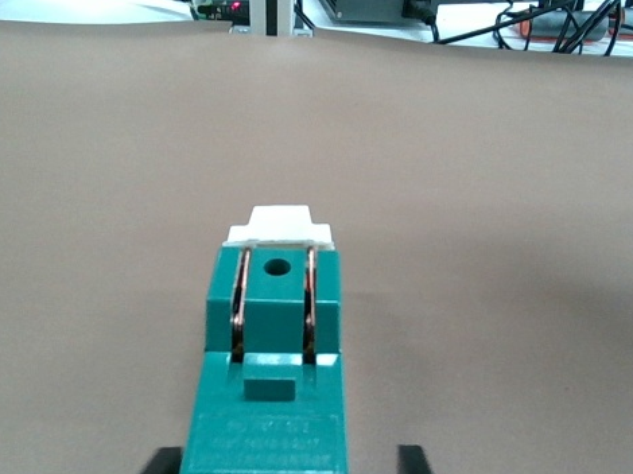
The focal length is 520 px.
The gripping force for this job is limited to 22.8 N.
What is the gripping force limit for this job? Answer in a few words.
22.8 N
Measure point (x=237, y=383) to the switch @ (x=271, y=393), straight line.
Straight line: 1.1 cm.
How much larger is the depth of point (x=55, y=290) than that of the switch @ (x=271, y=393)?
Point (x=55, y=290) is farther by 7.6 cm.
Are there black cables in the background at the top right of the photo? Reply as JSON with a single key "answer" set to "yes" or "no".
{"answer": "yes"}
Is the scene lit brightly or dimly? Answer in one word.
Brightly
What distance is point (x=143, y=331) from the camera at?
Somewhere near 20.2 cm.
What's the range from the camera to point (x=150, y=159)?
Approximately 31.4 cm.
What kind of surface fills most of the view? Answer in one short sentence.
It is a plain, smooth brown surface.
